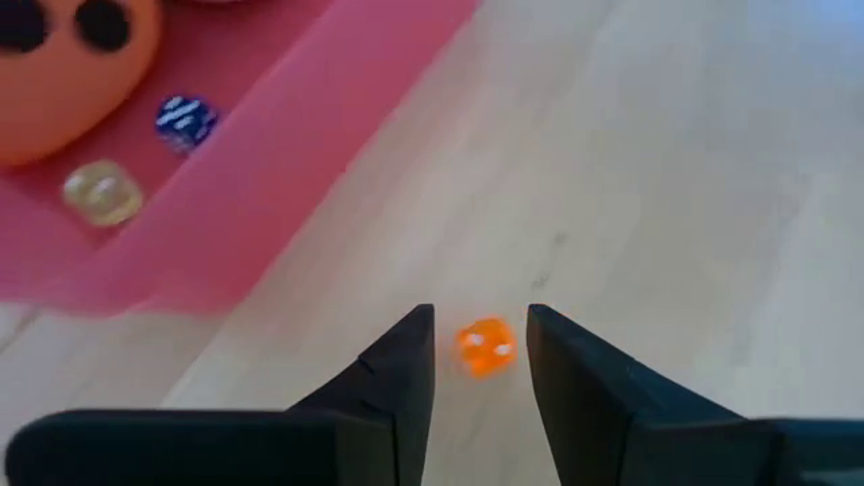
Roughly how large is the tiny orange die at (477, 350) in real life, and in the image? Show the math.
Actual span ≈ 1.9 cm
Endpoints: (458, 358), (513, 336)
Span in pixels = sqrt((513 - 458)^2 + (358 - 336)^2) = 59 px
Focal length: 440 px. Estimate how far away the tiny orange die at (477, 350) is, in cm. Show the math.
Distance from the camera = focal length * actual span / span in pixels = 440 * 1.9 / 59 = 14.2 cm
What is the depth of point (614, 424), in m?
0.063
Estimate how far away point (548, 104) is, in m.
0.178
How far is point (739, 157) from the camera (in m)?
0.178
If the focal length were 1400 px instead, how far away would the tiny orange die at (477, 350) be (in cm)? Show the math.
Distance from the camera = focal length * actual span / span in pixels = 1400 * 1.9 / 59 = 45.1 cm
